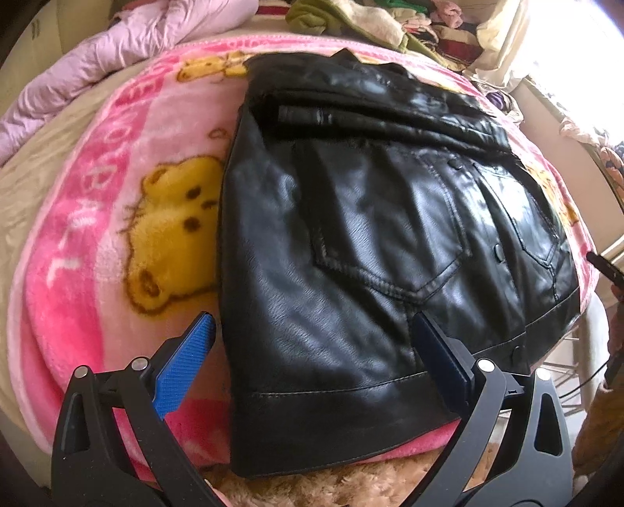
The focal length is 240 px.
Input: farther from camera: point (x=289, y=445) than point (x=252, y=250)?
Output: No
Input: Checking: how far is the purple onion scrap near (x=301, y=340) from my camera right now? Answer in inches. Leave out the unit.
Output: Not in frame
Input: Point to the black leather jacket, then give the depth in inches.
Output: (x=371, y=242), 6.1 inches
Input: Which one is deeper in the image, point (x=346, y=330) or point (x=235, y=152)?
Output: point (x=235, y=152)
